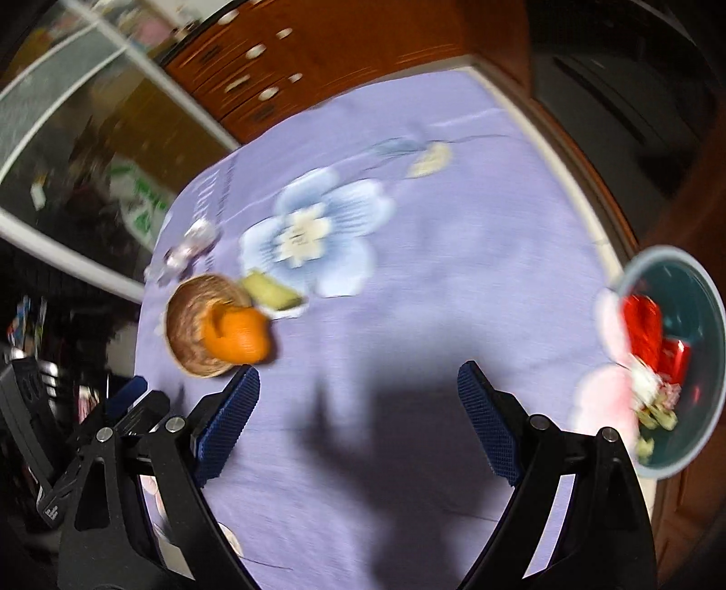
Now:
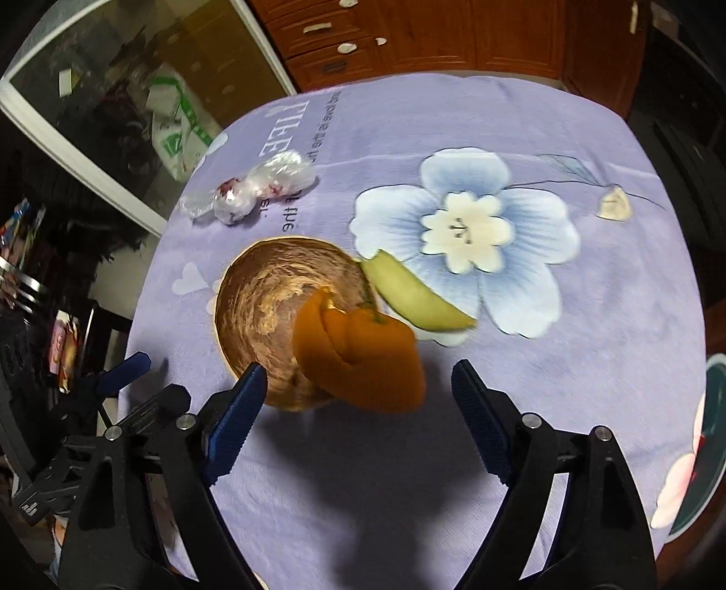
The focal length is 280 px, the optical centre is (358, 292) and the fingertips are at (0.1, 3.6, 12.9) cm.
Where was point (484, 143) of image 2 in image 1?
[323, 161]
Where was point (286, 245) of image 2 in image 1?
[196, 282]
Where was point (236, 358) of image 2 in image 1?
[182, 357]
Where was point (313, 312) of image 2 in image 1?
[211, 317]
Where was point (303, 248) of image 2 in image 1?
[206, 281]
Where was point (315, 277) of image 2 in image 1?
[218, 297]
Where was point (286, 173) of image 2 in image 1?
[196, 237]
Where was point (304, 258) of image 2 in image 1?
[209, 287]
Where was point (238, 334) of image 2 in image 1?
[182, 342]
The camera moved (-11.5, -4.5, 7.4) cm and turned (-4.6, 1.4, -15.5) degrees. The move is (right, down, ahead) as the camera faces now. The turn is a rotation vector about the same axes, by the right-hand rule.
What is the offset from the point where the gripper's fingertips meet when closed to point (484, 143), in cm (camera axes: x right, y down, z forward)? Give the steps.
Match in image 1: (323, 161)
Lens distortion: too large to triangulate
Depth ~ 20.2 cm
Right of the camera ~ 11.0 cm
Down from the camera ~ -13.1 cm
Offset = (right, down, depth) - fingertips = (11.0, -13.1, 20.2) - (0.1, 3.6, 12.9) = (10.9, -16.7, 7.3) cm
Would the fingertips close on that exact spot? no
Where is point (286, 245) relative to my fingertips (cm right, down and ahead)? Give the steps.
Match in image 1: (196, 282)
Lens distortion: too large to triangulate
Depth ~ 17.2 cm
Right of the camera = (x - centre x) * depth / focal length = (286 - 358) * 17.2 / 280 = -4.4 cm
Down from the camera = (y - centre y) * depth / focal length = (245 - 292) * 17.2 / 280 = -2.9 cm
Offset = (right, down, depth) - fingertips = (-4.4, -2.9, 17.2) - (0.1, 3.6, 12.9) = (-4.5, -6.5, 4.3) cm
Would the fingertips close on that exact spot? no
